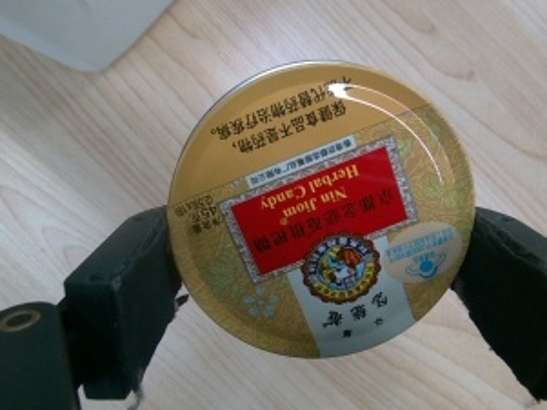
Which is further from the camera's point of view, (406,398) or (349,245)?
(406,398)

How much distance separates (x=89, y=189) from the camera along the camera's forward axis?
210mm

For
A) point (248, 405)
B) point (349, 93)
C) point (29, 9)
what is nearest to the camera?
point (349, 93)

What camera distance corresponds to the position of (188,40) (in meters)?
0.205

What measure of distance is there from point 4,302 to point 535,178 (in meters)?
0.302

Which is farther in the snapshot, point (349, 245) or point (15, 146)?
point (15, 146)

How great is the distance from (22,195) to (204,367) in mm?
134

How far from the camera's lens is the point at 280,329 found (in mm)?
82

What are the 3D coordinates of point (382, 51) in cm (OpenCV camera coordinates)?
(5.9, -8.3, 21.1)

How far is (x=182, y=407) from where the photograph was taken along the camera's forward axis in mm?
225

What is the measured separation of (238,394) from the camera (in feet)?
0.740

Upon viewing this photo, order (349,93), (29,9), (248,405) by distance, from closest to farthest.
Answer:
(349,93)
(29,9)
(248,405)

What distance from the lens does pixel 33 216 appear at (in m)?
0.210

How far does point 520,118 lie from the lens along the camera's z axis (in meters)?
0.219

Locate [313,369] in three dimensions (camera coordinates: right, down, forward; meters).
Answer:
(0.023, 0.095, 0.226)

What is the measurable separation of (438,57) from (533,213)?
0.347 feet

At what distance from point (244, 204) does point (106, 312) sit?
3.0cm

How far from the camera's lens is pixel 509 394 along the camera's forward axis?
235 millimetres

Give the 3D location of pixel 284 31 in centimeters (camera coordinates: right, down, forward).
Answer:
(0.6, -9.1, 20.7)

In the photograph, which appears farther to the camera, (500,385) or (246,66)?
(500,385)

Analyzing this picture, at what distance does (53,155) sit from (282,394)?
7.15 inches

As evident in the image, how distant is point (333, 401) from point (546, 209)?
6.61 inches

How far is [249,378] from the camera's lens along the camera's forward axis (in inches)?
8.85
